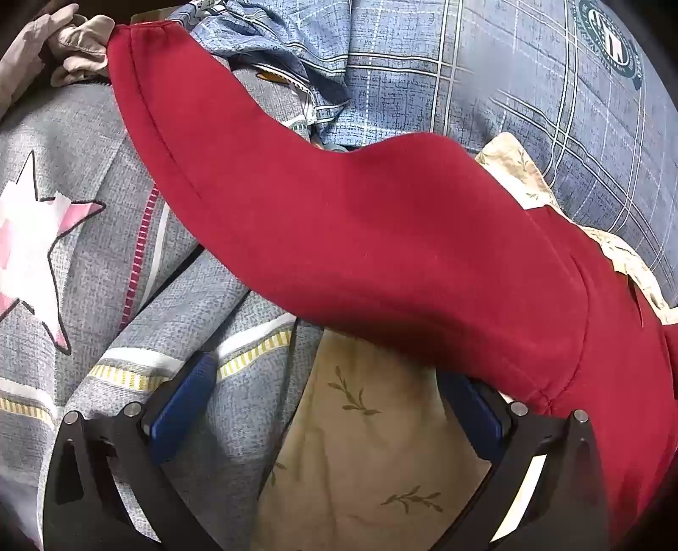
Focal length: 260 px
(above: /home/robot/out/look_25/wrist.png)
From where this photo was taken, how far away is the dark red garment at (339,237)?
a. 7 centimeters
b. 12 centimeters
b.
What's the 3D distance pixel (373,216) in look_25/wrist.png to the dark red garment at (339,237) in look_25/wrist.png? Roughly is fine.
2 centimeters.
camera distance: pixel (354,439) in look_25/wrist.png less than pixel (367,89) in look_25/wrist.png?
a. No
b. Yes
b.
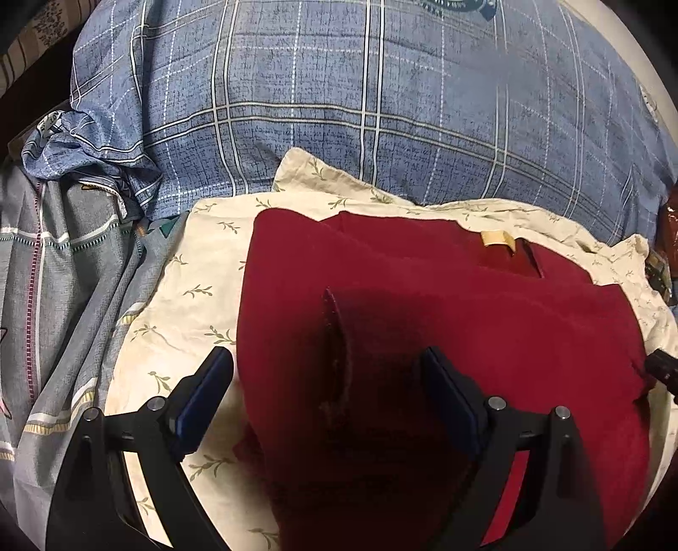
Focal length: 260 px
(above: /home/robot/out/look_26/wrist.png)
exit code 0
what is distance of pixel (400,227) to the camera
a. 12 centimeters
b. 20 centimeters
b.
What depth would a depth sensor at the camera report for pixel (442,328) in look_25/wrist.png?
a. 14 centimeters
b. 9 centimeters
b.
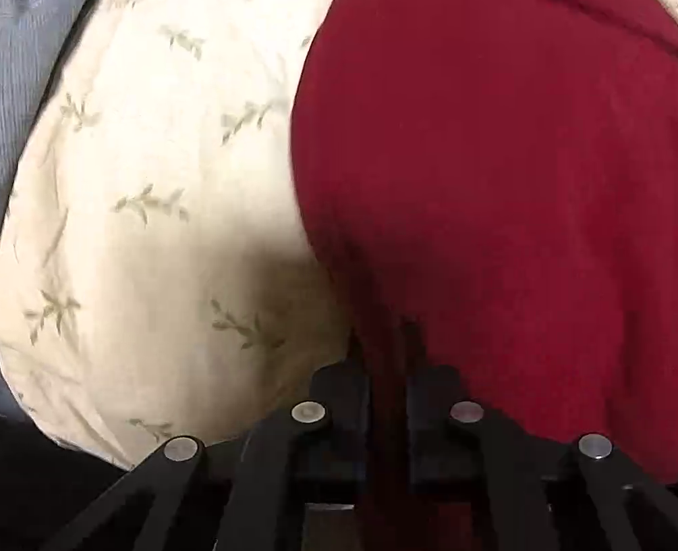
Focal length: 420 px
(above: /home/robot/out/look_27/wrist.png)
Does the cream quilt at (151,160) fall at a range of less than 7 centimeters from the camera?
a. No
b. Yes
a.
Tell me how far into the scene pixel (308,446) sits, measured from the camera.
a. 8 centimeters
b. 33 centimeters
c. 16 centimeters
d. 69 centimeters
a.
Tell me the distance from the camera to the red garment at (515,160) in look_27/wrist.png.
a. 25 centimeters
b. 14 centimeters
b.
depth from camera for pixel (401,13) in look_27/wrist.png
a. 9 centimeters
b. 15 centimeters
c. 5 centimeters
b.
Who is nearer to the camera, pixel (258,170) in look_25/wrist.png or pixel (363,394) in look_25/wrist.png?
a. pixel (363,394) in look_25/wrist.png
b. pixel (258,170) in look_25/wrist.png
a.
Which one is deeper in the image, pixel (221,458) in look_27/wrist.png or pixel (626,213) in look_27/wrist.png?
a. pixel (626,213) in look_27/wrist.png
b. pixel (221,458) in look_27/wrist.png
a.
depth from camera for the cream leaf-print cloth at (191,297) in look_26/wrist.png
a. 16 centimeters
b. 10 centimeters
a.
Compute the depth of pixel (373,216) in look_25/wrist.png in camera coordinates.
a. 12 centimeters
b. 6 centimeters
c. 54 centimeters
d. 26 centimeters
a.
